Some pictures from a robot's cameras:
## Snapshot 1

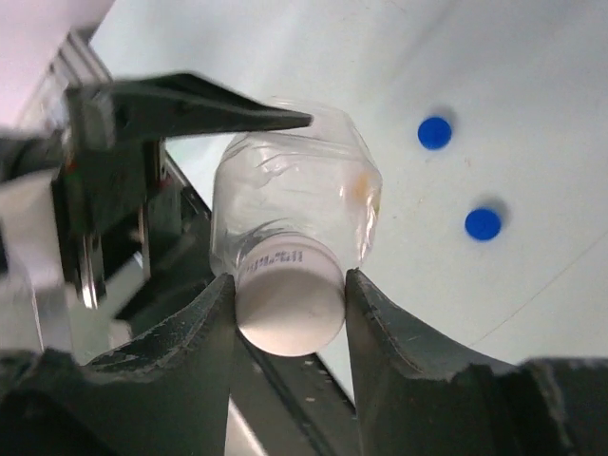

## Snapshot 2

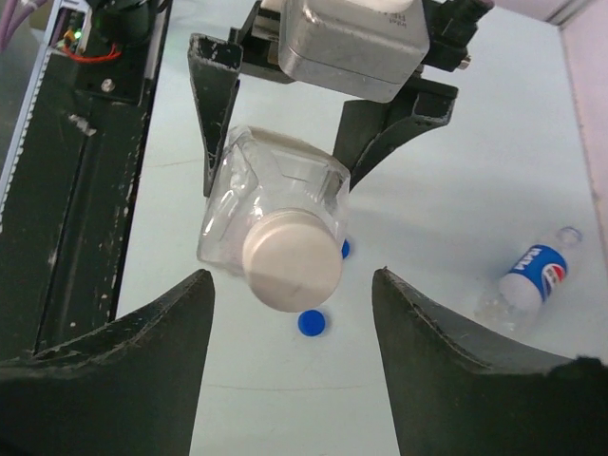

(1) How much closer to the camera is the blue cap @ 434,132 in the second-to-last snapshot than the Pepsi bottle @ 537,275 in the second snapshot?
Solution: 14.2 cm
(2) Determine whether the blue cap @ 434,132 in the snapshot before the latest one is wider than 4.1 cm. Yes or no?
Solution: no
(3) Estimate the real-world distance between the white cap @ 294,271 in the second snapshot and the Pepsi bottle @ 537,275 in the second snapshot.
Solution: 48.4 cm
